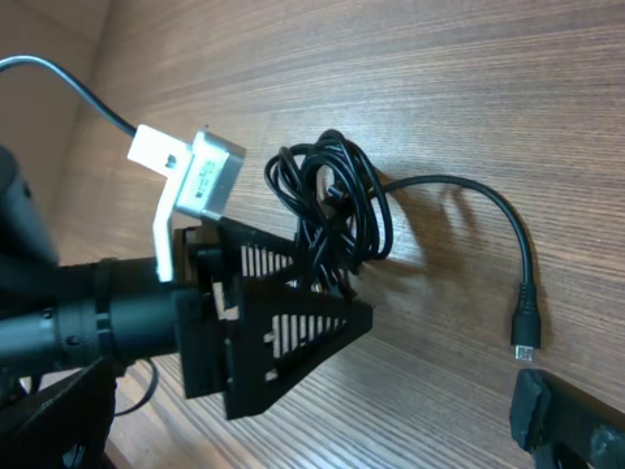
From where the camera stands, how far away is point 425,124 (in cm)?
32.5

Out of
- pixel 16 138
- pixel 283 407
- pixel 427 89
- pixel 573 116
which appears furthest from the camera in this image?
pixel 16 138

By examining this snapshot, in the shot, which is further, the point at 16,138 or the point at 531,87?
the point at 16,138

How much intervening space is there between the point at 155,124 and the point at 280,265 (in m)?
0.432

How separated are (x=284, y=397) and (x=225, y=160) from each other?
23.7 cm

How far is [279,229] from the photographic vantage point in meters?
0.409

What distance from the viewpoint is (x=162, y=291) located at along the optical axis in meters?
0.219

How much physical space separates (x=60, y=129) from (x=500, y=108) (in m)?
0.861

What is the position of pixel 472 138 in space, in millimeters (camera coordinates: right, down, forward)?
(114, -68, 298)

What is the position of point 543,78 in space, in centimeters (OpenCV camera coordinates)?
(15.2, -10.2, 27.3)

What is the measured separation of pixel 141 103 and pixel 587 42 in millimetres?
620

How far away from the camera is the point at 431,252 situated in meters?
0.301

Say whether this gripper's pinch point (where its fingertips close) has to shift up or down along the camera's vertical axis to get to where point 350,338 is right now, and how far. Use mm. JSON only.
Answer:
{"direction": "down", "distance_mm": 21}

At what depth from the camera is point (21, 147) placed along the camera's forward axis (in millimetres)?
811

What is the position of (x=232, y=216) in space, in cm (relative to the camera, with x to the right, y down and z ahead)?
(-8.6, -1.9, 46.1)

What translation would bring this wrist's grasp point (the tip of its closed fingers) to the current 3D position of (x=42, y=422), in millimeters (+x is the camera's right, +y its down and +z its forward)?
(-47, -3, -23)

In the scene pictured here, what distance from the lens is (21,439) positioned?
0.067 meters

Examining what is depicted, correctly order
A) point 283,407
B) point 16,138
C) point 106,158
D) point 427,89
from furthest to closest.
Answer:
point 16,138 → point 106,158 → point 283,407 → point 427,89

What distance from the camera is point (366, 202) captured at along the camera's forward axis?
285 millimetres

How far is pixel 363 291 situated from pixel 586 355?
6.01 inches

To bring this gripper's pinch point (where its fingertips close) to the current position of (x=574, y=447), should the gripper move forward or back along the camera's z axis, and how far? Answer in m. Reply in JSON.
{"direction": "back", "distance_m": 0.019}

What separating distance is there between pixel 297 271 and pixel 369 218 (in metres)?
0.064

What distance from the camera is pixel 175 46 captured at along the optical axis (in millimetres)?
643

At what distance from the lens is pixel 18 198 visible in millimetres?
174

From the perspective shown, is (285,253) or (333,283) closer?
(285,253)

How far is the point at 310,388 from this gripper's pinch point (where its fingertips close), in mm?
269
